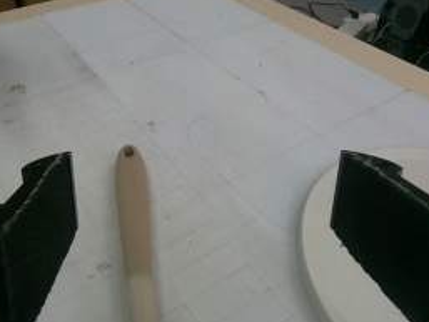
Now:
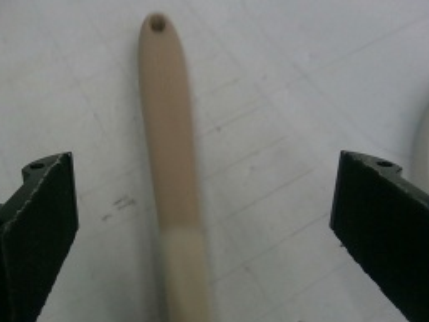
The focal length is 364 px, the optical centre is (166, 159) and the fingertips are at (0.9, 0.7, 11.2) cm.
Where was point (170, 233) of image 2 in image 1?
[133, 278]
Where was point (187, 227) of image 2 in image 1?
[144, 274]
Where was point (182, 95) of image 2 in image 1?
[143, 196]
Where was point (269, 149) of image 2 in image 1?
[202, 229]
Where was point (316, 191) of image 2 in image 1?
[232, 254]
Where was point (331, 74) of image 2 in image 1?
[244, 179]
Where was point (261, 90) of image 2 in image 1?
[197, 192]
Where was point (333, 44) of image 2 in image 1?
[246, 160]
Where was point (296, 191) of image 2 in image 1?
[219, 255]
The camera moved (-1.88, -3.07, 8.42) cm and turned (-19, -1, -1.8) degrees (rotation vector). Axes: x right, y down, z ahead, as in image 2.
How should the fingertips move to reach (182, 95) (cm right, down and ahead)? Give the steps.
Same point in image 1: (143, 196)
Lens distortion: small
Without the rotation = (143, 196) rotated by (19, 1, 1.8) degrees = (150, 73)
Shift in x = 150 − 182 = -32 px
Pixels from centre = 150 − 166 = -16 px
Depth = (focal length × move right − pixels from centre × move ahead) / shift = (364 × (-1.88) − (-16) × 8.42) / (-32) = (-684.32 − (-134.72)) / (-32) = -549.6 / (-32) = 17.2 cm
Right of the camera = (x − centre x) × depth / focal length = (182 − 166) × 17.2 / 364 = 0.8 cm
Down from the camera = (y − centre y) × depth / focal length = (95 − 159) × 17.2 / 364 = -3.0 cm
Offset = (right, down, depth) − fingertips = (0.8, -3.0, 17.2) − (0.9, 0.7, 11.2) = (-0.1, -3.7, 6.0) cm
Between the fingers? no
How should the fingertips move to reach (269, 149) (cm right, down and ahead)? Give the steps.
Same point in image 1: (202, 229)
Lens distortion: small
Without the rotation = (202, 229) rotated by (19, 1, 1.8) degrees = (208, 108)
Shift in x = 208 − 269 = -61 px
Pixels from centre = 208 − 166 = 42 px
Depth = (focal length × move right − pixels from centre × move ahead) / shift = (364 × (-1.88) − 42 × 8.42) / (-61) = (-684.32 − 353.64) / (-61) = -1037.96 / (-61) = 17.0 cm
Right of the camera = (x − centre x) × depth / focal length = (269 − 166) × 17.0 / 364 = 4.8 cm
Down from the camera = (y − centre y) × depth / focal length = (149 − 159) × 17.0 / 364 = -0.5 cm
Offset = (right, down, depth) − fingertips = (4.8, -0.5, 17.0) − (0.9, 0.7, 11.2) = (3.9, -1.2, 5.8) cm
Between the fingers? no
